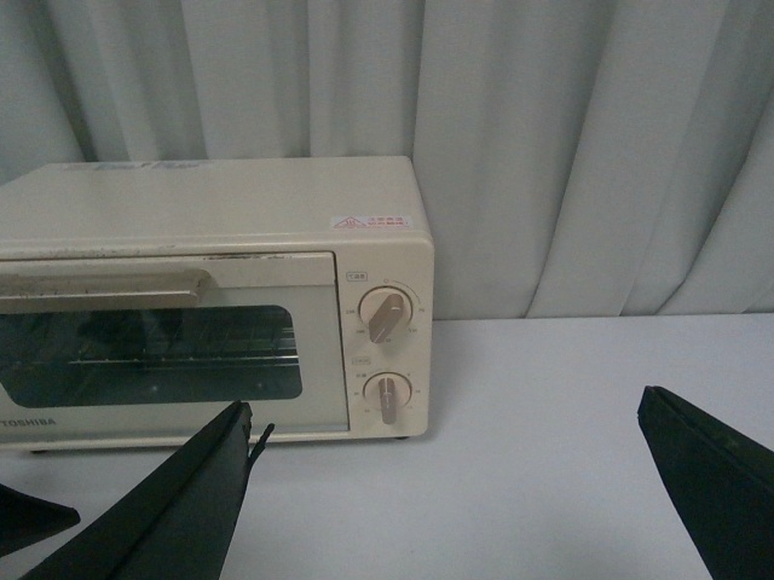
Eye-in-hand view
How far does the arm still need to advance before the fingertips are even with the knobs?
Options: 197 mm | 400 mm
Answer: 197 mm
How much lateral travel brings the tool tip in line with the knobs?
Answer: left: 9 mm
